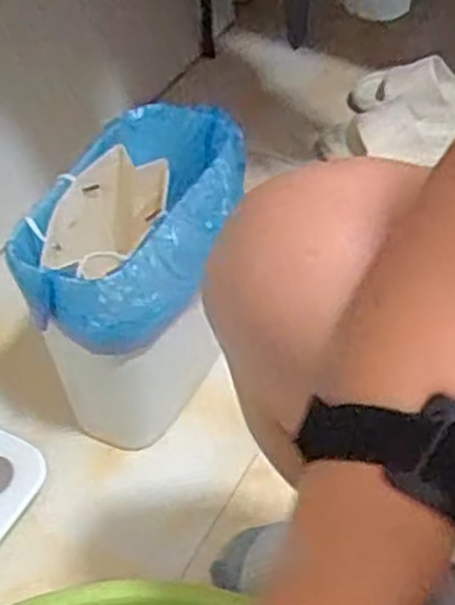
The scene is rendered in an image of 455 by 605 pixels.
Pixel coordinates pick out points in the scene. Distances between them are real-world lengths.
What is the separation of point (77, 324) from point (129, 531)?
242mm

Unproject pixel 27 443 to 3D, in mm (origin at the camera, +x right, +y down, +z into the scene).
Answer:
(-225, 160, 884)

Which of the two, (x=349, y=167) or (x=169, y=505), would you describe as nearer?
(x=349, y=167)

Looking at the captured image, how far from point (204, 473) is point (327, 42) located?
81.7 centimetres

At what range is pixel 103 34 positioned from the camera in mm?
1330

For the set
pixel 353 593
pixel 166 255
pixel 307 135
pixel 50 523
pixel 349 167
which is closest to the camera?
pixel 353 593

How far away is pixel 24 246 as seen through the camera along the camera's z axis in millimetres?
754

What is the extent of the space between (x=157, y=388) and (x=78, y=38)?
26.19 inches

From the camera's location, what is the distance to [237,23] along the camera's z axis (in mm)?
1440

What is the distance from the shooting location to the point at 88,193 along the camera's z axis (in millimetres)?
810

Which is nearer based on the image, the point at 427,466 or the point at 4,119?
the point at 427,466

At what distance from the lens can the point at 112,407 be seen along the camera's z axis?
898 mm

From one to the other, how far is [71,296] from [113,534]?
10.63 inches

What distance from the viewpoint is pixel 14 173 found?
139.4cm

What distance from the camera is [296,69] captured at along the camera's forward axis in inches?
55.82

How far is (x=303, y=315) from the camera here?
1.136 ft

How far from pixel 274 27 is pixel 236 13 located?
10.8cm

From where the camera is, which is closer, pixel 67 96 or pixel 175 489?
pixel 175 489

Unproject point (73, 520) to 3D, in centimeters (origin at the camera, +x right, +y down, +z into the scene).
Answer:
(-16.3, 23.0, 81.6)

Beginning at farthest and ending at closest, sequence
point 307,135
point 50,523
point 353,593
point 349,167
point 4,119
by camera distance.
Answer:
1. point 4,119
2. point 307,135
3. point 50,523
4. point 349,167
5. point 353,593

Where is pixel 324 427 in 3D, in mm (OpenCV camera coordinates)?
(36, 46, 291)

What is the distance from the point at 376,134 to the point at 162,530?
0.68 metres

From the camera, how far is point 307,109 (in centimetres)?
135.0
